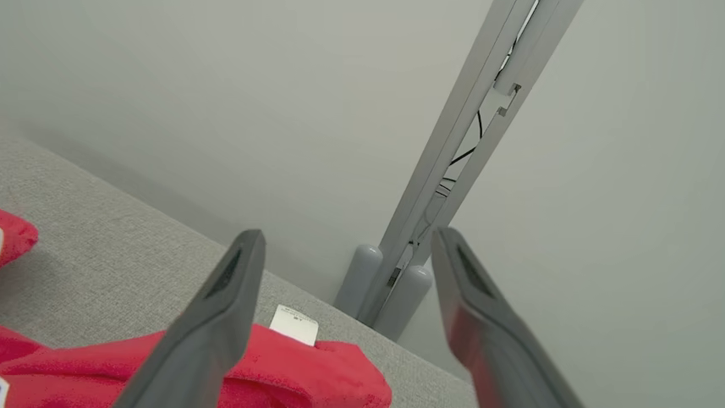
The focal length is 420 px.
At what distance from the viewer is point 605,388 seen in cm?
55.1

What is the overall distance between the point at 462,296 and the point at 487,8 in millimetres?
379

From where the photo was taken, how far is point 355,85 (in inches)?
18.29

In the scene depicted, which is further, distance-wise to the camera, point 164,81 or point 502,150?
point 164,81

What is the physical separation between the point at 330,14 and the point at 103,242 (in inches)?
12.26

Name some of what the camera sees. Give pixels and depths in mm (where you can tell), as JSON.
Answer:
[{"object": "garment", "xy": [343, 381]}, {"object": "grey post", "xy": [504, 95], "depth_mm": 428}]

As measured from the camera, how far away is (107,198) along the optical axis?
32.6cm

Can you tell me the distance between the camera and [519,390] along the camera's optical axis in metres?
0.070

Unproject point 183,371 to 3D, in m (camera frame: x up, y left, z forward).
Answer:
(-0.026, 0.028, 0.066)

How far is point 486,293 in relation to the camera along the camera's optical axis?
0.292ft

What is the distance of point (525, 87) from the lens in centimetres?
41.8

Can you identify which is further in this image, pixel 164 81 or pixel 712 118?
pixel 164 81

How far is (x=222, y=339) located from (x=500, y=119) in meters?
0.418

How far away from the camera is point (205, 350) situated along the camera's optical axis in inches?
2.79

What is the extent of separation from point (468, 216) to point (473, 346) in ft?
1.423

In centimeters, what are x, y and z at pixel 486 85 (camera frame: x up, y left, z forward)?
(12.1, -12.7, 42.9)

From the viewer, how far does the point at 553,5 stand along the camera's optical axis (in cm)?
37.7
